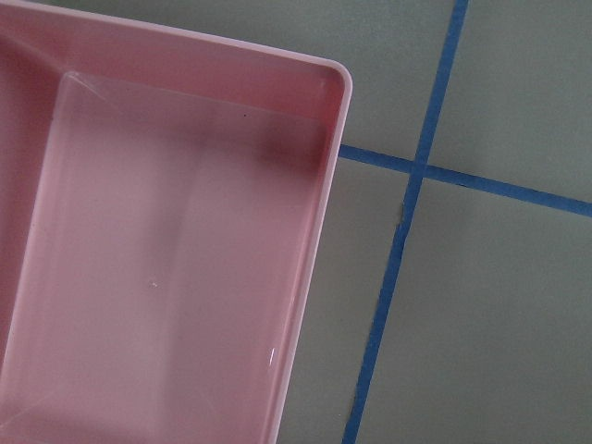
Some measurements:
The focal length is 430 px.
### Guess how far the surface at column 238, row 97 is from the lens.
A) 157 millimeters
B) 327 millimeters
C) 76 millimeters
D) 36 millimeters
B

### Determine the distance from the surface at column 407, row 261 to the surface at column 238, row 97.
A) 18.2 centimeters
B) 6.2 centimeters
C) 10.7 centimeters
A

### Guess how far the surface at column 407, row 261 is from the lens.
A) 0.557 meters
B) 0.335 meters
B

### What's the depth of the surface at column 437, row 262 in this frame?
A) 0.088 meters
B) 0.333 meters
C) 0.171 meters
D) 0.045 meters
B

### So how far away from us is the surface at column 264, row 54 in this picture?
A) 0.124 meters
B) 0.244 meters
B

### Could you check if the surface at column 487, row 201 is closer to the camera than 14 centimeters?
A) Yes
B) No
B

